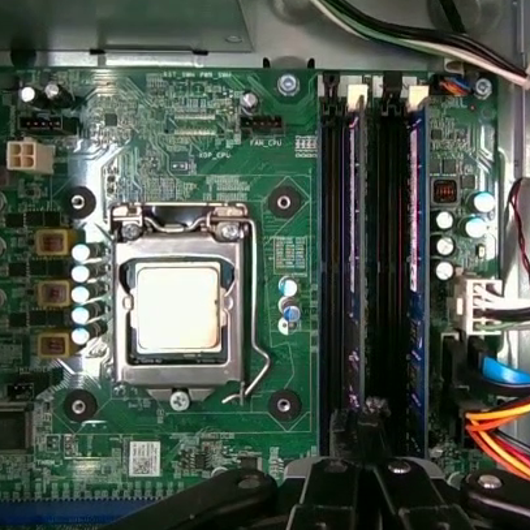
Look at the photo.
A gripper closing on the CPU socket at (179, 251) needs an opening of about 4.6 cm.
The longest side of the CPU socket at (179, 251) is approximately 6.7 cm.
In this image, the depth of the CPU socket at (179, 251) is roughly 18.4 cm.
